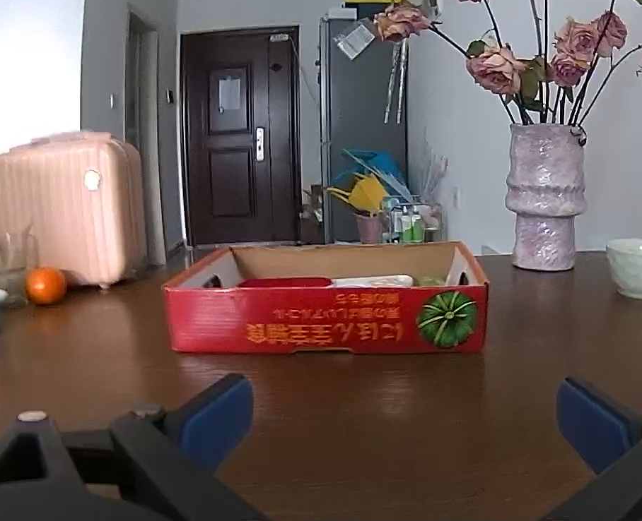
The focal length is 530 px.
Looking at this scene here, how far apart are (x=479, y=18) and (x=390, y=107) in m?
1.61

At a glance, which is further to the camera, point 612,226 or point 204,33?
point 204,33

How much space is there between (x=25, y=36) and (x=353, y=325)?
3.24 m

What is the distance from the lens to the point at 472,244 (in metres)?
2.01

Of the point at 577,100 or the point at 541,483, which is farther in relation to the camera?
the point at 577,100

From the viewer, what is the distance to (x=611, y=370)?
1.413ft

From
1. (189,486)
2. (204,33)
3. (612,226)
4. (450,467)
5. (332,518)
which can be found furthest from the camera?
(204,33)

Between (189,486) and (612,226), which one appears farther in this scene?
(612,226)

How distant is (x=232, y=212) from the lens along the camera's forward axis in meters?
5.24

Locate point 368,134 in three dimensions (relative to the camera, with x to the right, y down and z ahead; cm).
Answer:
(30.1, -82.8, 338.3)

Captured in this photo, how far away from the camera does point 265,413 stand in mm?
416

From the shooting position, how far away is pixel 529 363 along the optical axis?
0.47 metres

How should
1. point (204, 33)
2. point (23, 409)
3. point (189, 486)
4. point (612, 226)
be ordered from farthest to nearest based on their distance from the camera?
1. point (204, 33)
2. point (612, 226)
3. point (23, 409)
4. point (189, 486)

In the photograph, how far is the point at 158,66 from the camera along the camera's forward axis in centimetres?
432.5

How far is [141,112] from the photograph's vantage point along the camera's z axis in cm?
428.5

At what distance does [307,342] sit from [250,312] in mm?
64

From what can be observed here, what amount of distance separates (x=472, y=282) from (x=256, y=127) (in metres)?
4.76

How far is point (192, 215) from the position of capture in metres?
5.22

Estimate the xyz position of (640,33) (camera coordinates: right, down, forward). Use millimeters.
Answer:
(563, -420, 760)

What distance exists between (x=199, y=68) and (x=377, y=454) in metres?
5.18

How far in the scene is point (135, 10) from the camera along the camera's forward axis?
361.9cm

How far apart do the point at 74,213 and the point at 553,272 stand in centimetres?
78.7

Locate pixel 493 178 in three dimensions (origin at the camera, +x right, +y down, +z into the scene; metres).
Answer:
(0.586, -0.281, 1.716)
